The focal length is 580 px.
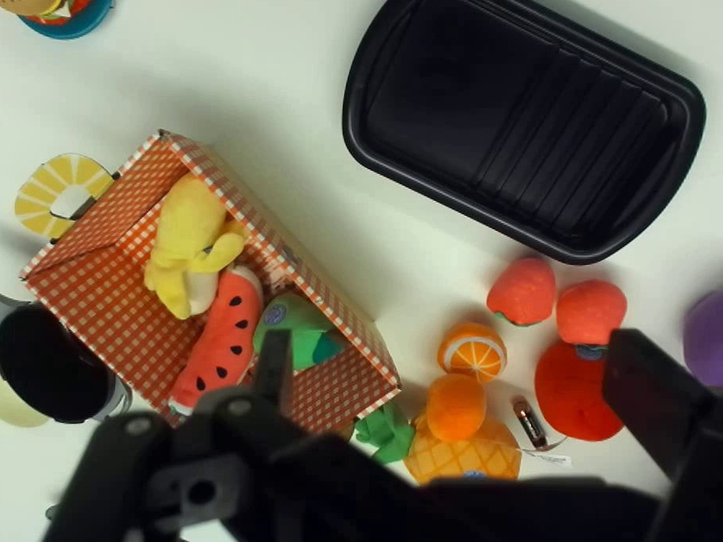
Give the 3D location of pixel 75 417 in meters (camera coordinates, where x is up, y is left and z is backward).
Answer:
(-0.135, 0.263, -0.519)

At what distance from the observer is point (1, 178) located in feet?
1.742

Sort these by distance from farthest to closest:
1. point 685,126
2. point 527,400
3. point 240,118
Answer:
point 527,400, point 240,118, point 685,126

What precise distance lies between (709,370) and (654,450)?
0.385m

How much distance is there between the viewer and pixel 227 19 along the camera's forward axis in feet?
1.501

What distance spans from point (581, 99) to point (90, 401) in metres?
0.489

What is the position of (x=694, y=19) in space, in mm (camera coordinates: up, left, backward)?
(179, -236, -426)

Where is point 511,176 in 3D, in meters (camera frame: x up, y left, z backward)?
(0.077, -0.121, -0.479)

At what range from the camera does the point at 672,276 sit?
1.638 feet

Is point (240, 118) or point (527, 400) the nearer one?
point (240, 118)

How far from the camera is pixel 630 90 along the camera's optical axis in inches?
17.49

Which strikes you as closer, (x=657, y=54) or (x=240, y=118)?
(x=657, y=54)

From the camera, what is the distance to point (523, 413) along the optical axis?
0.554m

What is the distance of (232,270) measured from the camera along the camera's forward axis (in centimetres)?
49.7

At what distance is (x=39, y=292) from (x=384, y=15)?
1.130 ft

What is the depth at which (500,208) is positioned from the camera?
0.478 meters

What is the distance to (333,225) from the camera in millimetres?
513

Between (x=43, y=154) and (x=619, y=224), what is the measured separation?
19.72 inches

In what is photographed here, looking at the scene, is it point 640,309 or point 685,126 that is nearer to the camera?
point 685,126

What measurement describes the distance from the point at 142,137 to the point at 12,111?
0.402ft

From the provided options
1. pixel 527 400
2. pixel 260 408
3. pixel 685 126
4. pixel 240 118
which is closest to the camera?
pixel 260 408

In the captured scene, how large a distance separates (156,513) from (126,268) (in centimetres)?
46.5

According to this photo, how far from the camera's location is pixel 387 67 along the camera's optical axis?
45.0 cm
